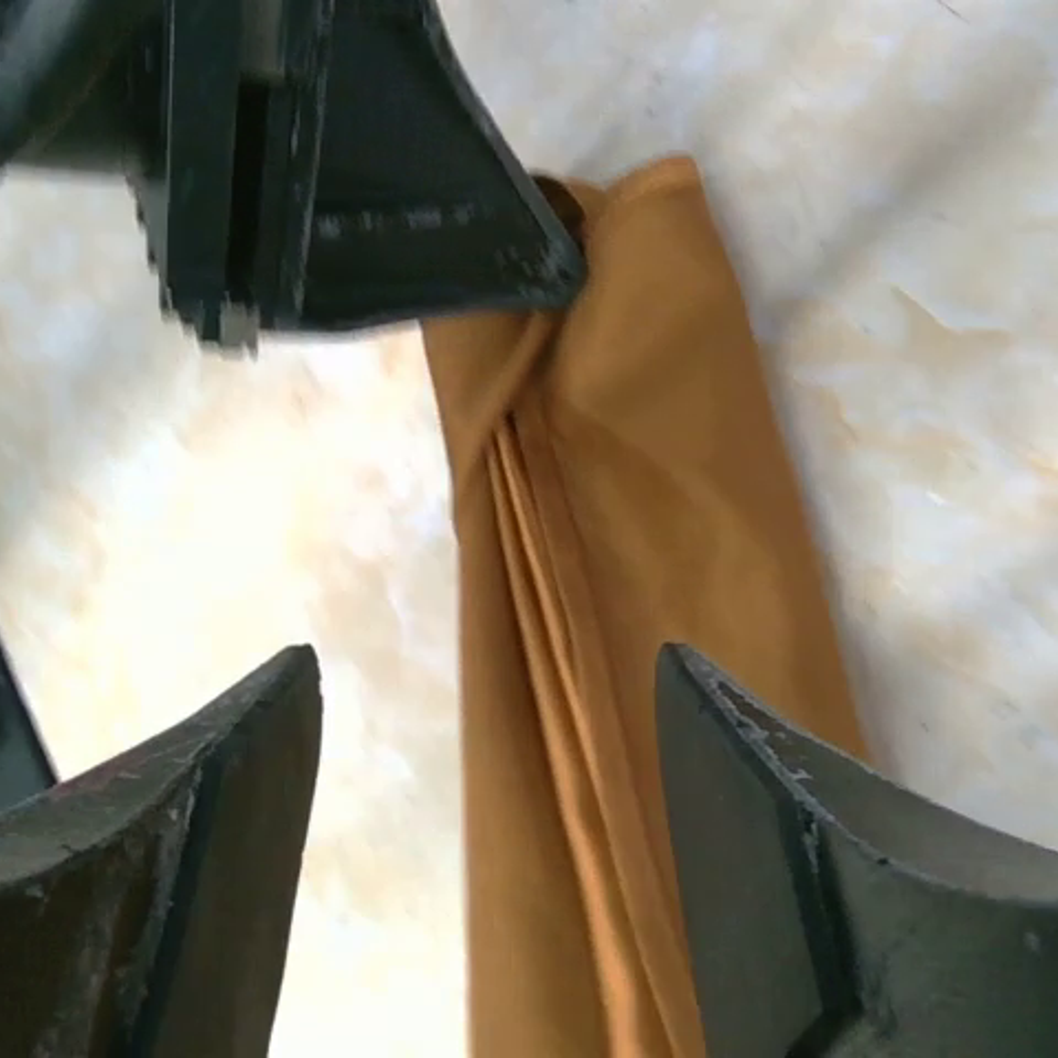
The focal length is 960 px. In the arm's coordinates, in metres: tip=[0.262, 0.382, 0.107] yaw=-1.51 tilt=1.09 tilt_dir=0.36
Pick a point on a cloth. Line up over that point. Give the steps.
Cloth: pixel (638, 549)
Where the gripper would land: (679, 668)
Gap right in the image ≈ -0.005 m
Gap up in the image ≈ 0.027 m
Image right, in the arm's axes = (cos(yaw), sin(yaw)) = (cos(-1.51), sin(-1.51)) = (0.061, -0.998)
Image up, in the arm's axes = (-sin(yaw), cos(yaw)) = (0.998, 0.061)
Move = gap right × image right + gap up × image up = -0.005 × (0.061, -0.998) + 0.027 × (0.998, 0.061) = (0.027, 0.007) m
Goal = tip + move = (0.262, 0.382) + (0.027, 0.007) = (0.289, 0.389) m
Length of the move = √(0.027² + 0.007²) = 0.028 m
Lined up before the move (within 0.02 m)? 0.028 ≥ 0.02, so no
